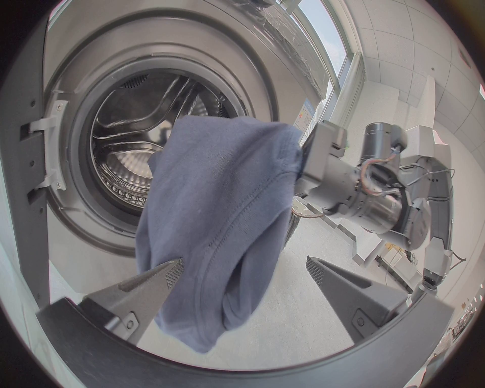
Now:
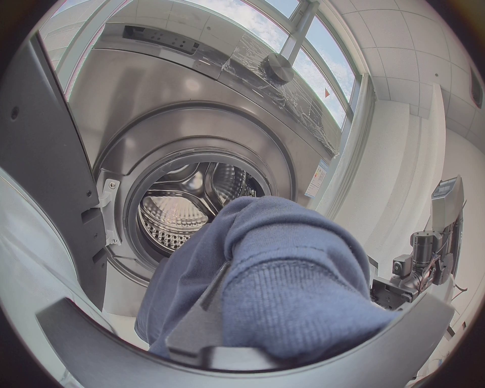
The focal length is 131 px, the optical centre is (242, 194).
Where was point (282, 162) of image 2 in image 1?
[261, 87]
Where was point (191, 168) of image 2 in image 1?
[160, 115]
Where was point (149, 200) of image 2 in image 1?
[114, 159]
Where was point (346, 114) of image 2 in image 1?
[334, 88]
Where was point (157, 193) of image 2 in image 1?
[122, 147]
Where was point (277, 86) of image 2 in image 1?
[257, 7]
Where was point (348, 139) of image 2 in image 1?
[334, 111]
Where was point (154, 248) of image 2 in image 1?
[110, 200]
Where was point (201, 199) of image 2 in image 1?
hidden
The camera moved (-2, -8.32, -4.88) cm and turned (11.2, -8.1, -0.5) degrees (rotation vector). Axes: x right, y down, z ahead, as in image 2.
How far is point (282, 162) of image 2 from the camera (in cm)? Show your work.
In image 1: (261, 87)
Lens distortion: too large to triangulate
Estimated depth ≈ 26.6 cm
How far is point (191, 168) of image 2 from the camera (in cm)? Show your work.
In image 1: (160, 115)
Lens distortion: too large to triangulate
Estimated depth ≈ 45.6 cm
